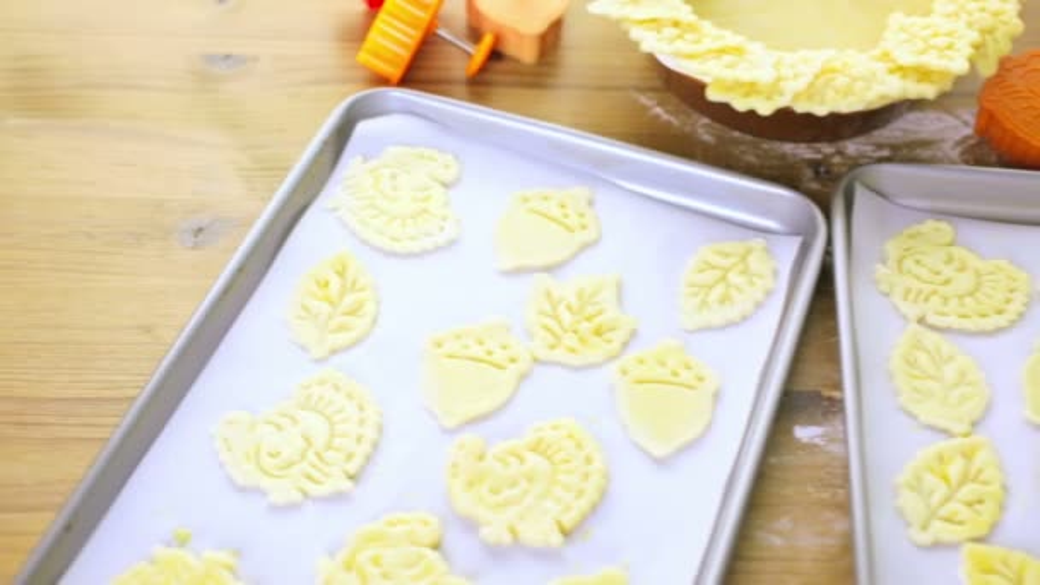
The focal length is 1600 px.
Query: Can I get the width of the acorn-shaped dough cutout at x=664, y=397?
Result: 5.4cm.
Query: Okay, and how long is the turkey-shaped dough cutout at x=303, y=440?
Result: 7.9cm.
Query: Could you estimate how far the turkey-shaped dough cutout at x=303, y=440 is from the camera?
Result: 77.1cm.
